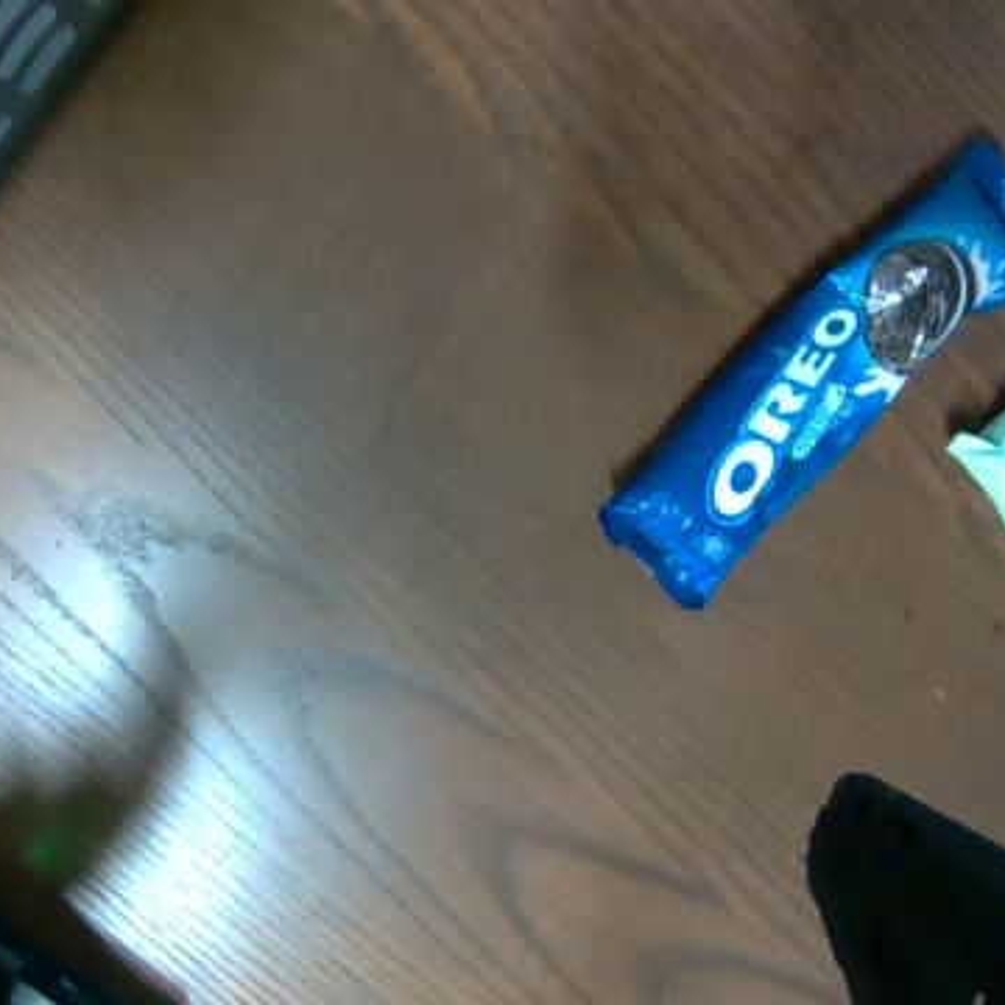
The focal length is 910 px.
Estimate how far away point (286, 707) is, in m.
0.383
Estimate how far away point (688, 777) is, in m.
0.386
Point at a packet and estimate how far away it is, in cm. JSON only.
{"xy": [961, 255], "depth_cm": 32.1}
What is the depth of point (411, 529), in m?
0.370
